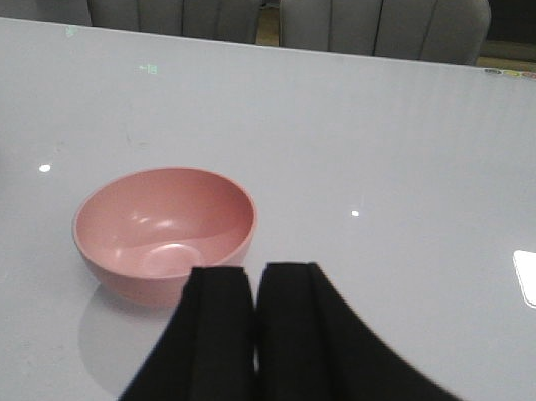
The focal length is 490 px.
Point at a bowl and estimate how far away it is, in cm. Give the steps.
Pixel: (156, 224)
Edge pixels: (93, 272), (238, 185)
Size in the image = √((238 − 93)² + (272 − 185)²) = 169 px
Real size ≈ 13.3 cm
Distance from the camera = focal length × real size ÷ size in the image = 490 × 13.3 ÷ 169 = 38.6 cm
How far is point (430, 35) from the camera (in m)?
1.168
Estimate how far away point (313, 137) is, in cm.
60.1
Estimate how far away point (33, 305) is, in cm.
36.7
